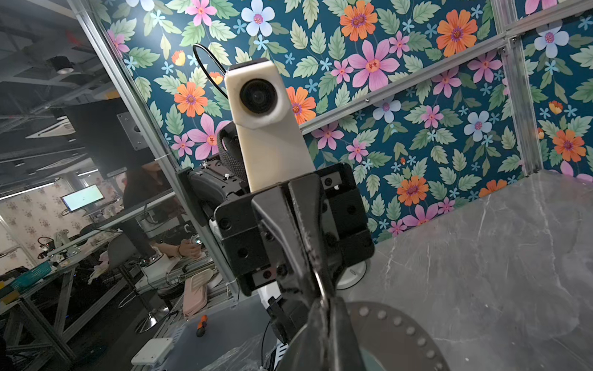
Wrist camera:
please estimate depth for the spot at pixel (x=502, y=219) The camera is 564 mm from the spot at pixel (x=502, y=219).
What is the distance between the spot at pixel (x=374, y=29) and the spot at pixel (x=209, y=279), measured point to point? approx 962 mm
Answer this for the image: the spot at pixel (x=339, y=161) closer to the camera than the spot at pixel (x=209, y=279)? yes
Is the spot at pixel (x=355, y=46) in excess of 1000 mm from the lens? no
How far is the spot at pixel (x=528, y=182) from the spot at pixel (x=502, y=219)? Best guess: 185 mm.
